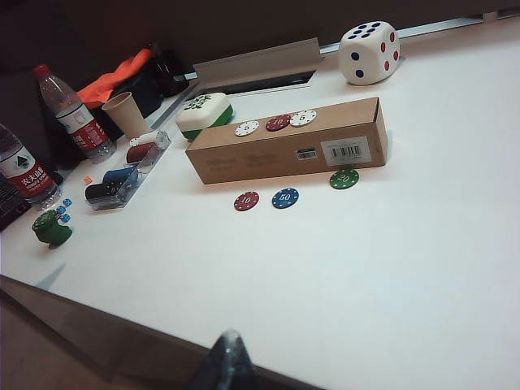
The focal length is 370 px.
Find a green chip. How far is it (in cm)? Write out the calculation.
Position in the image: (344, 179)
Endpoints: (330, 179), (357, 179)
Apparent size = 357 - 330 = 27 px
True size: about 3.6 cm
Distance = focal length * true size / apparent size = 370 * 3.6 / 27 = 49.3 cm
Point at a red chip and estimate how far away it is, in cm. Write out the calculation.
Position in the image: (279, 122)
Endpoints: (266, 127), (290, 118)
Apparent size = sqrt((290 - 266)^2 + (127 - 118)^2) = 26 px
True size: about 3.7 cm
Distance = focal length * true size / apparent size = 370 * 3.7 / 26 = 52.7 cm
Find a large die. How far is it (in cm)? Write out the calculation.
Position in the image: (369, 48)
Endpoints: (369, 23), (369, 84)
Apparent size = 84 - 23 = 61 px
True size: about 10.3 cm
Distance = focal length * true size / apparent size = 370 * 10.3 / 61 = 62.5 cm
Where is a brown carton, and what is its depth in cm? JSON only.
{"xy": [345, 136], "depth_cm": 46.6}
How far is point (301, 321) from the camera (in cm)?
35.2
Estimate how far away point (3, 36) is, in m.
1.11
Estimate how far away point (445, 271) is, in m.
0.34
